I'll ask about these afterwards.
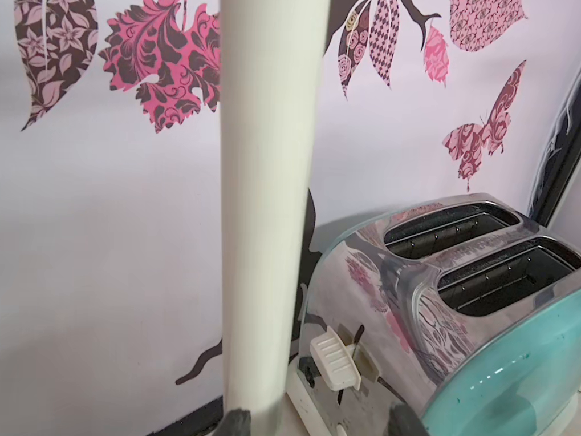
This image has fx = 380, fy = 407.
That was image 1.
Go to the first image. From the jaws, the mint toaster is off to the right as seen in the photo.
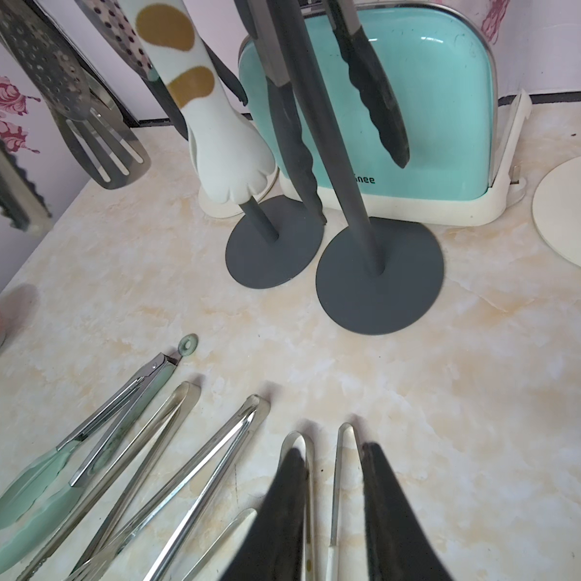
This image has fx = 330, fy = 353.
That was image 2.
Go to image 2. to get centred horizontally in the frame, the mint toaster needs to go left.
